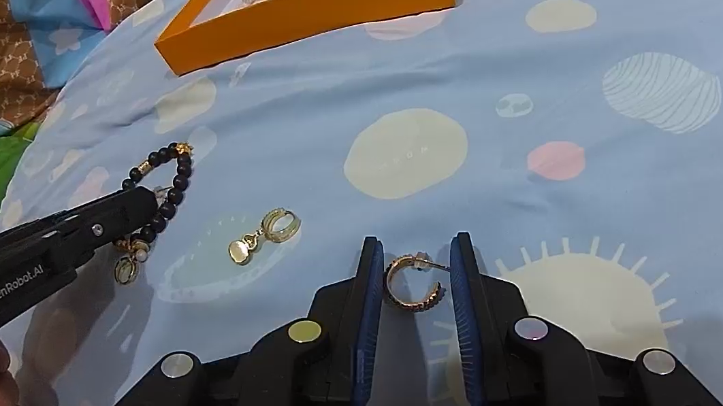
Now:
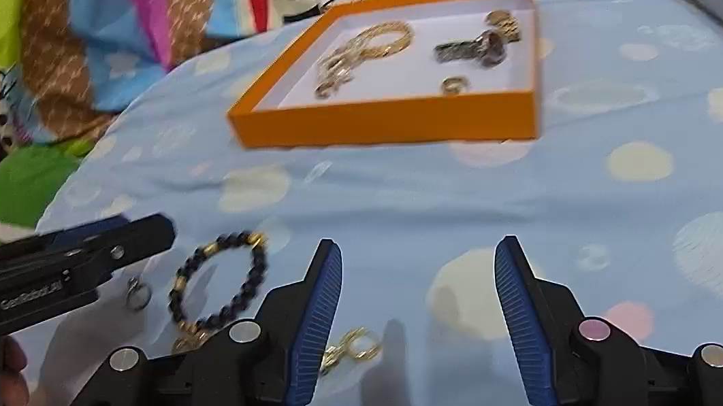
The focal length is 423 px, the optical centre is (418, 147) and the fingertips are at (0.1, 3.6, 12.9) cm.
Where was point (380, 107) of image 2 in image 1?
out of view
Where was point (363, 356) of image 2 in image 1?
[283, 236]
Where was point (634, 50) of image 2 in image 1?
out of view
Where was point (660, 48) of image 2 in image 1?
out of view
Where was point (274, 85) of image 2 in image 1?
[201, 11]
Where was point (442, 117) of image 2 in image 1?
[356, 0]
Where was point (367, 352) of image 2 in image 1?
[285, 231]
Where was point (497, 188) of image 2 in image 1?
[412, 55]
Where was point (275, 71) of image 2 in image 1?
out of view
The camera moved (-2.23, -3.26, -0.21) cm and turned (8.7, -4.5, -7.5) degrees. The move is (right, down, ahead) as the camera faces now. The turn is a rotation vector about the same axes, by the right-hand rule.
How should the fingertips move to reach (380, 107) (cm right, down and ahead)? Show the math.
In image 1: out of view, so can't triangulate
Estimated depth ≈ 23.7 cm
Right of the camera = (x - centre x) · depth / focal length = (380 - 418) · 23.7 / 423 = -2.1 cm
Down from the camera = (y - centre y) · depth / focal length = (107 - 147) · 23.7 / 423 = -2.2 cm
From the fingertips = (right, down, depth) - fingertips = (-2.1, -2.2, 23.7) - (0.1, 3.6, 12.9) = (-2.2, -5.8, 10.8) cm
Between the fingers? no
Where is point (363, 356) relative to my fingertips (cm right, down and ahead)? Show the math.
In image 1: (283, 236)
Lens distortion: too large to triangulate
Estimated depth ≈ 14.9 cm
Right of the camera ≈ -2.1 cm
Down from the camera ≈ 8.1 cm
From the fingertips = (right, down, depth) - fingertips = (-2.1, 8.1, 14.9) - (0.1, 3.6, 12.9) = (-2.2, 4.5, 2.0) cm
Between the fingers? no
